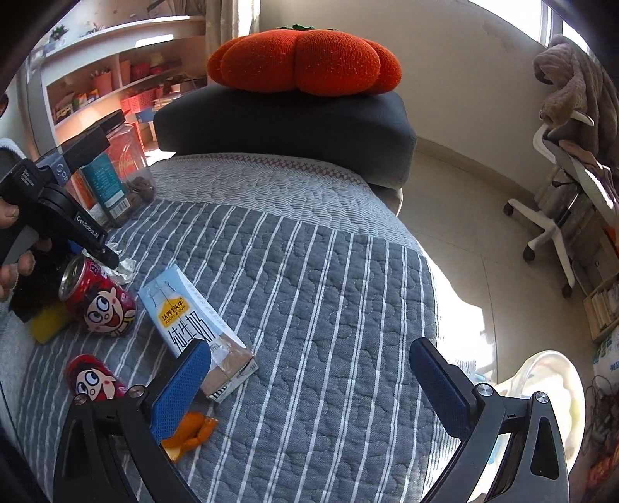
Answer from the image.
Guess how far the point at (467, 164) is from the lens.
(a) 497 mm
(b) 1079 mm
b
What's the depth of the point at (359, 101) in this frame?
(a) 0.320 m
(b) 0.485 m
a
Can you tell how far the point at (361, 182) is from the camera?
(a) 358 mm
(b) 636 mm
a
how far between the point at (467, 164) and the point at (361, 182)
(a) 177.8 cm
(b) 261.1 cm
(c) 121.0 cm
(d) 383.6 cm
c
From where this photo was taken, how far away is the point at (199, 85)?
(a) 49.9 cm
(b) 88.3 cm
b
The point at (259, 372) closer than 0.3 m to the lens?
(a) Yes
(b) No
a
